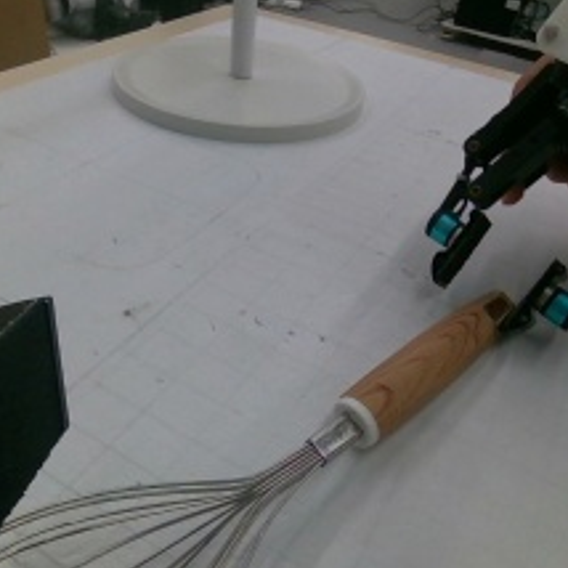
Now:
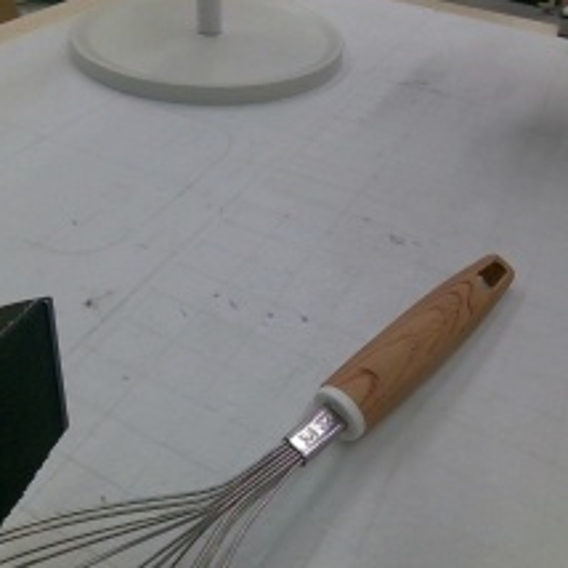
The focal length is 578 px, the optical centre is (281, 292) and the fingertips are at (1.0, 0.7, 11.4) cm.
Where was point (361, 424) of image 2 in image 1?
[375, 433]
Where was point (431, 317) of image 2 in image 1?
[441, 343]
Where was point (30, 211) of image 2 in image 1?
[75, 228]
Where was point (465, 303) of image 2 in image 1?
[472, 333]
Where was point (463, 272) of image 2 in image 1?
[470, 304]
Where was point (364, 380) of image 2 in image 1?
[381, 395]
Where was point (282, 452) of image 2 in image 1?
[306, 452]
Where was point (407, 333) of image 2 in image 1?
[419, 355]
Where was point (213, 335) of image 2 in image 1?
[239, 348]
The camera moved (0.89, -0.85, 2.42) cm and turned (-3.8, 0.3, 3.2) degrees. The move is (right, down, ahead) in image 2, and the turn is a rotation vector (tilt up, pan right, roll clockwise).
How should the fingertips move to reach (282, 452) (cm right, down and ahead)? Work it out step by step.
Match in image 1: (306, 452)
Lens distortion: small
With the camera's turn undone = (306, 452) rotated by (3.8, -0.3, -3.2) degrees = (310, 410)
Parallax in y = 410 - 452 = -42 px
Pixels from centre = 410 - 292 = 118 px
Depth = (focal length * move down - pixels from centre * move ahead) / parallax = (578 * (-0.85) - 118 * 2.42) / (-42) = (-491.3 - 285.56) / (-42) = -776.86 / (-42) = 18.5 cm
Right of the camera = (x - centre x) * depth / focal length = (282 - 281) * 18.5 / 578 = 0.0 cm
Down from the camera = (y - centre y) * depth / focal length = (452 - 292) * 18.5 / 578 = 5.1 cm
From the fingertips = (right, down, depth) - fingertips = (0.0, 5.1, 18.5) - (1.0, 0.7, 11.4) = (-1.0, 4.4, 7.1) cm
Is that point where the fingertips would close? no
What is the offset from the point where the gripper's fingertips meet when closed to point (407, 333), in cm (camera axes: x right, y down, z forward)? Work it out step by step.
Match in image 1: (419, 355)
Lens distortion: small
With the camera's turn undone = (419, 355) rotated by (3.8, -0.3, -3.2) degrees = (417, 309)
Parallax in y = 309 - 333 = -24 px
Pixels from centre = 309 - 292 = 17 px
Depth = (focal length * move down - pixels from centre * move ahead) / parallax = (578 * (-0.85) - 17 * 2.42) / (-24) = (-491.3 - 41.14) / (-24) = -532.44 / (-24) = 22.2 cm
Right of the camera = (x - centre x) * depth / focal length = (407 - 281) * 22.2 / 578 = 4.8 cm
Down from the camera = (y - centre y) * depth / focal length = (333 - 292) * 22.2 / 578 = 1.6 cm
From the fingertips = (right, down, depth) - fingertips = (4.8, 1.6, 22.2) - (1.0, 0.7, 11.4) = (3.8, 0.9, 10.8) cm
Is that point where the fingertips would close? no
